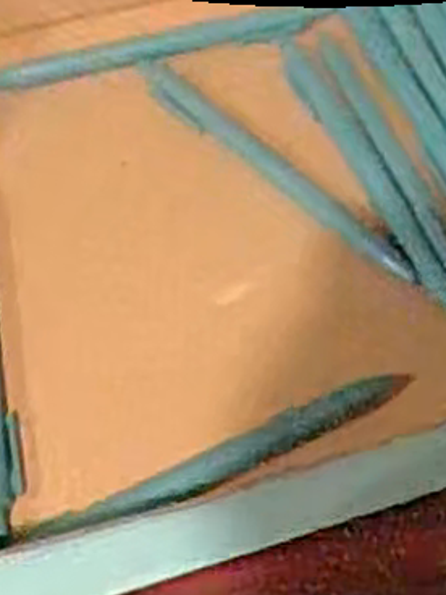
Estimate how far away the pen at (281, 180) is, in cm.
42.7
